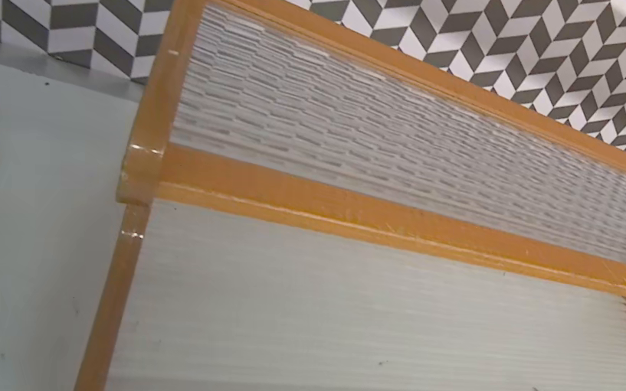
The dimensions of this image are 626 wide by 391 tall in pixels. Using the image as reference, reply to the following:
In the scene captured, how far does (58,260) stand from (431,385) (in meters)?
0.244

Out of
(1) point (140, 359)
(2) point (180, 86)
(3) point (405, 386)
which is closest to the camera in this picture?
(2) point (180, 86)

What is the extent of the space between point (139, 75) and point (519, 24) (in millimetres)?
304

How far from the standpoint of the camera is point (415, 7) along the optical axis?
408 millimetres

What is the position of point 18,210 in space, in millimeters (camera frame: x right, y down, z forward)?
(-161, 8, 376)

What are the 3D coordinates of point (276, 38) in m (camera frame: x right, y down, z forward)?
(-0.016, -0.079, 0.296)

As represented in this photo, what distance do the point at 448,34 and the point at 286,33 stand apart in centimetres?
18.2

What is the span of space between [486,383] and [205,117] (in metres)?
0.283

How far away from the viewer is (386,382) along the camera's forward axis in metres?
0.369

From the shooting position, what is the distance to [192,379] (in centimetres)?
33.7

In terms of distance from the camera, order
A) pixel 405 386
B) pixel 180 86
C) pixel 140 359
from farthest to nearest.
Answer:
pixel 405 386 → pixel 140 359 → pixel 180 86

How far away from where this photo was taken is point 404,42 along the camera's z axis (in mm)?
433

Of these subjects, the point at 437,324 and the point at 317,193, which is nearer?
the point at 317,193

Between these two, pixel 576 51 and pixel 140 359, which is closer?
pixel 140 359

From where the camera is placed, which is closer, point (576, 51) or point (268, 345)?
point (268, 345)

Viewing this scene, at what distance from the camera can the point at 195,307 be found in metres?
0.362

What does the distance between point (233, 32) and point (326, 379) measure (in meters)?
0.211

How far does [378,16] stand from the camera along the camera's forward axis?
0.417 meters

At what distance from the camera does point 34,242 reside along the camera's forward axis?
36.6 cm

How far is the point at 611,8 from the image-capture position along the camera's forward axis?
1.287 feet

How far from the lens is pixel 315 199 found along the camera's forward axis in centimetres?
23.4

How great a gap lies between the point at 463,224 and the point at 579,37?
27.1cm

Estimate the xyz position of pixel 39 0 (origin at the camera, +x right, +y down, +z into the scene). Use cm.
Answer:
(-16.8, -12.2, 41.9)
